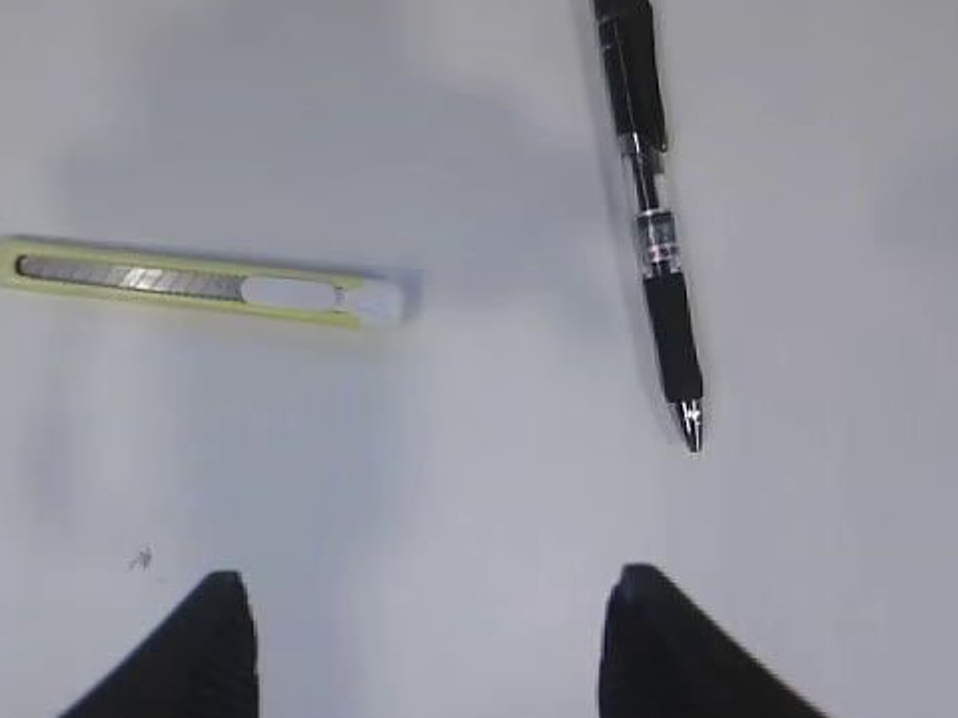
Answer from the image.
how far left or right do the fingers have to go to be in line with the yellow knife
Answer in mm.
left by 64
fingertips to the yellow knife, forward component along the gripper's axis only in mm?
185
